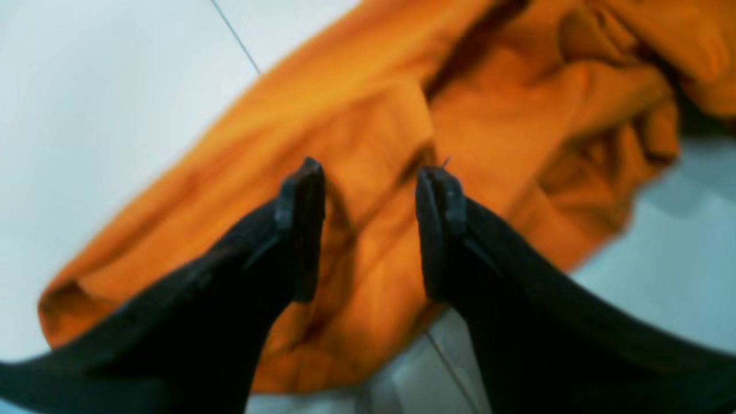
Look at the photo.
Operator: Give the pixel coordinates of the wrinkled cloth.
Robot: (x=356, y=126)
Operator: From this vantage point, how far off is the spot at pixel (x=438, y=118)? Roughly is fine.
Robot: 15 cm
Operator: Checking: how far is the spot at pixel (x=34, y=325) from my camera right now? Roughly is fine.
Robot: 16 cm
